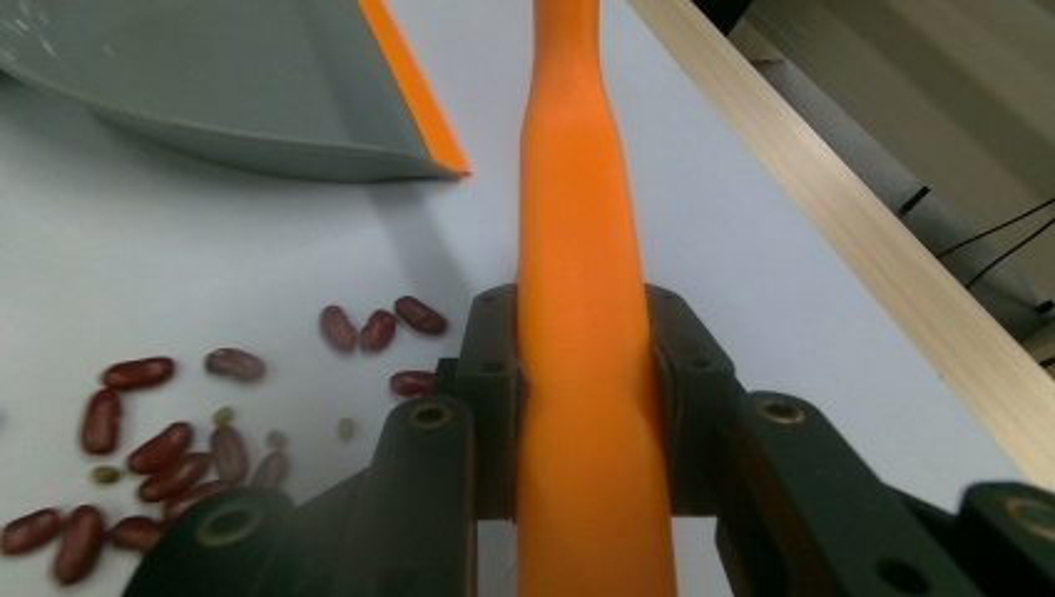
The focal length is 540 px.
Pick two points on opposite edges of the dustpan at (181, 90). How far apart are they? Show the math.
True size ~ 13.2 cm
Endpoints: (46, 90), (429, 90)
Size in the image = 429 - 46 = 383 px
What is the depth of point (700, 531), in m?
0.15
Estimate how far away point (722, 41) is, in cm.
39.2
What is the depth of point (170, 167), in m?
0.18
